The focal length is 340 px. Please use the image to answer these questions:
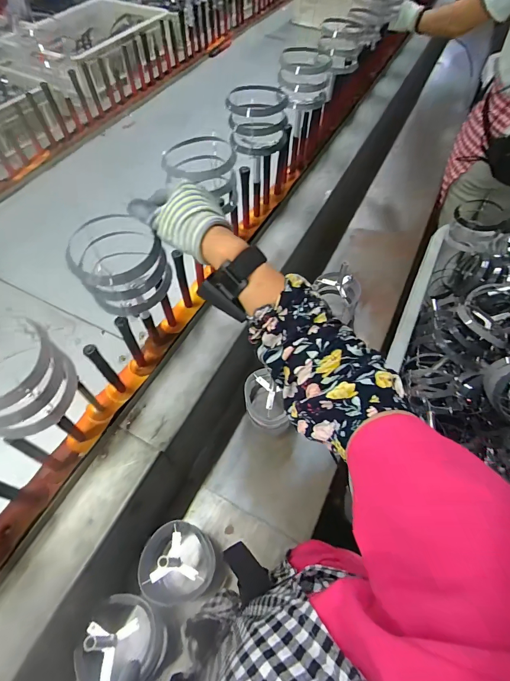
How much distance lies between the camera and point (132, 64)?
1.15 metres

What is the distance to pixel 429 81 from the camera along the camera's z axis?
79.89 inches

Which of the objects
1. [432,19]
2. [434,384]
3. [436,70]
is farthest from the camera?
[436,70]

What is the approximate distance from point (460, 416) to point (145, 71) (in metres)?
1.47

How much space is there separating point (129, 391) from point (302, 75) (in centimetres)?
74.1

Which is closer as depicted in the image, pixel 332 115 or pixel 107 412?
pixel 107 412

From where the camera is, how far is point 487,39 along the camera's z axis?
5.713ft

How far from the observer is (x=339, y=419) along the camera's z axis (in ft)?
1.02

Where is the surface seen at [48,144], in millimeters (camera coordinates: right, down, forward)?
(-588, -558, 970)

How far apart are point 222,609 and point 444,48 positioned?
2.76 m

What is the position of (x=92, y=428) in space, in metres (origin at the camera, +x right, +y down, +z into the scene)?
(-0.259, 0.140, 0.544)

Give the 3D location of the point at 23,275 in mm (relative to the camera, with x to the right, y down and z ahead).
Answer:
(-507, -142, 748)

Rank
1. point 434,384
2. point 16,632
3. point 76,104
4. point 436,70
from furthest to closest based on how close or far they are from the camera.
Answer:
point 436,70
point 76,104
point 434,384
point 16,632

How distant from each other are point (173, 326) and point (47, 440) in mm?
293

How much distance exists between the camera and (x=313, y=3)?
1.56 meters

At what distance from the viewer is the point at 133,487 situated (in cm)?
52.5

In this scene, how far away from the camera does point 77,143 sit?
1020 mm

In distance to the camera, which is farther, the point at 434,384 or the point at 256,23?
the point at 256,23

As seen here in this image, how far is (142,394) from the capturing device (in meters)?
0.59

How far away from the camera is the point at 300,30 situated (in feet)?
5.41

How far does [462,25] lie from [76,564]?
170.5 centimetres

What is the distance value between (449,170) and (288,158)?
80.3 cm

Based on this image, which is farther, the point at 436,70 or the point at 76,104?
the point at 436,70
